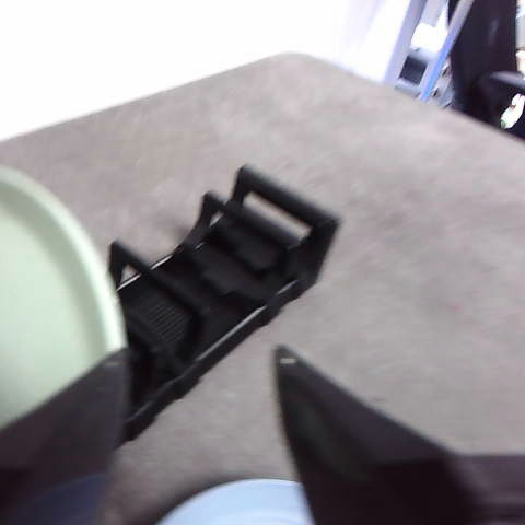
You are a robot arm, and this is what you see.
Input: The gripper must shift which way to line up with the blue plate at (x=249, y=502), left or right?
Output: right
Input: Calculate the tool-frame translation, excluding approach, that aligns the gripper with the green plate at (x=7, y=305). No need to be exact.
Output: 12 centimetres to the left / 6 centimetres down
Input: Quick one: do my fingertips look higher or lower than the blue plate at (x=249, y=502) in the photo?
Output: higher
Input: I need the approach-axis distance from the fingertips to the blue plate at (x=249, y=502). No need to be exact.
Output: roughly 13 centimetres
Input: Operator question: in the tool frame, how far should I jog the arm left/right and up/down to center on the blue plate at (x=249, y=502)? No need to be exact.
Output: 3 centimetres to the right / 18 centimetres down
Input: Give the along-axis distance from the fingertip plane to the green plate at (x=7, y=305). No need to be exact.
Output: roughly 16 centimetres
